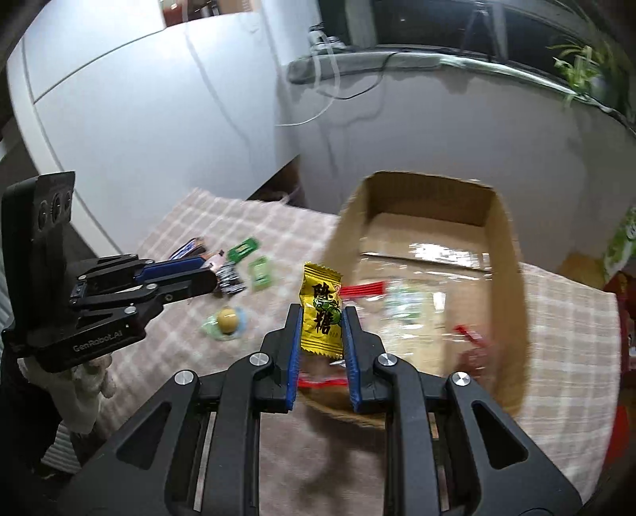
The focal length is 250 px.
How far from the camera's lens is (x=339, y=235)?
229mm

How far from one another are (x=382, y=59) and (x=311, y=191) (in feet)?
1.778

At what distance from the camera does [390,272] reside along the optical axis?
0.824 ft

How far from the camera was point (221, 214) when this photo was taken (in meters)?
0.393

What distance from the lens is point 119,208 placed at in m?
0.351

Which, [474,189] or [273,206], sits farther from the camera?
[273,206]

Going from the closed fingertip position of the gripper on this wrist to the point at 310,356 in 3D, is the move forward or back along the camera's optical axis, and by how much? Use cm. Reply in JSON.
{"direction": "forward", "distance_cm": 2.2}

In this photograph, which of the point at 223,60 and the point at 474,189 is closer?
the point at 474,189

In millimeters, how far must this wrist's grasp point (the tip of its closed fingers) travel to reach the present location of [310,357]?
41

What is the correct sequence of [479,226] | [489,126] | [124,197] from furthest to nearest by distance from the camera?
[489,126]
[124,197]
[479,226]

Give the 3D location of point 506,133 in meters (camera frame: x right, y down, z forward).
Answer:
(0.428, -0.269, 0.392)

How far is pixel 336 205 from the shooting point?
874mm

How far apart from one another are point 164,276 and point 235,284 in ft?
0.416

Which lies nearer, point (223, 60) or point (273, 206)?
point (273, 206)

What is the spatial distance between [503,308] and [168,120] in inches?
24.07

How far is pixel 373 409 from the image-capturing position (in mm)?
65

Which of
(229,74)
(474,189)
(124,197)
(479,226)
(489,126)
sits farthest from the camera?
(229,74)

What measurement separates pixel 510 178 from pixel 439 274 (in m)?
0.462

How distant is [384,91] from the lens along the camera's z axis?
0.494m

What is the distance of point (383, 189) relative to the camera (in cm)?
29.3

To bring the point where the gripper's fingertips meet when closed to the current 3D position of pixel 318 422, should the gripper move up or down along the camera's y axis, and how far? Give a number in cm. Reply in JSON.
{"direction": "down", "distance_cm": 10.5}

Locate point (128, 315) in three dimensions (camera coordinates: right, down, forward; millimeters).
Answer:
(-110, 38, 107)

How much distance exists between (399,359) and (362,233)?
21.8cm

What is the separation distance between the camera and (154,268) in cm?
16.3

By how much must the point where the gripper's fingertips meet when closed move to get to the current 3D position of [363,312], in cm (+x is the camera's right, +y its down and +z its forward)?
(3.1, 0.9, 4.4)

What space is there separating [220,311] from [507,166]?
25.87 inches

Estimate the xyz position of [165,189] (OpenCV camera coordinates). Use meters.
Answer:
(-0.326, -0.131, 0.436)
